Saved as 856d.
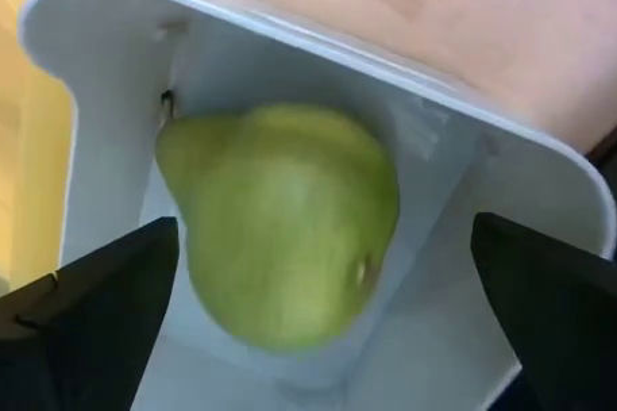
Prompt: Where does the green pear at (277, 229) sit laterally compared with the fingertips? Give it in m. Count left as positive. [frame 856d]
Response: 0.015

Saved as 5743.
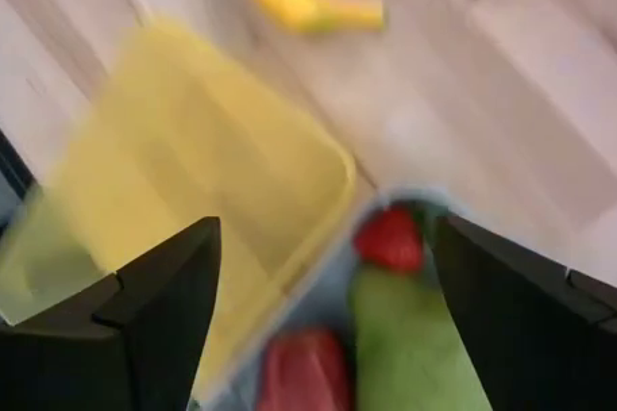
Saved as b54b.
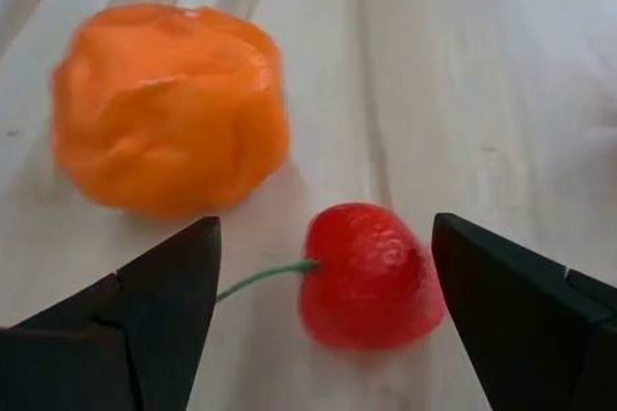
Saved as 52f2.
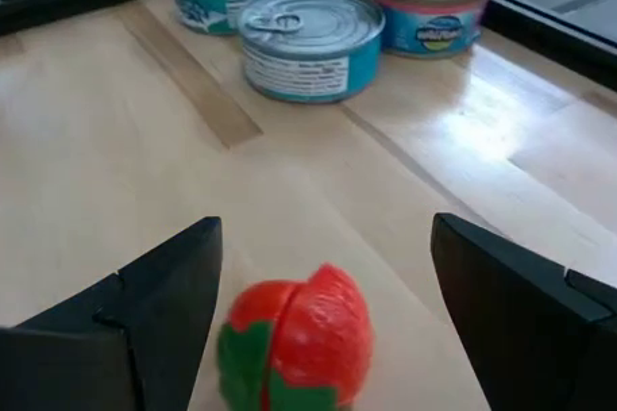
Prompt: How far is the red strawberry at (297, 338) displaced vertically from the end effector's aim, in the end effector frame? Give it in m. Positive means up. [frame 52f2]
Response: -0.027

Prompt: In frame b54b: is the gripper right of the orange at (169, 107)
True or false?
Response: true

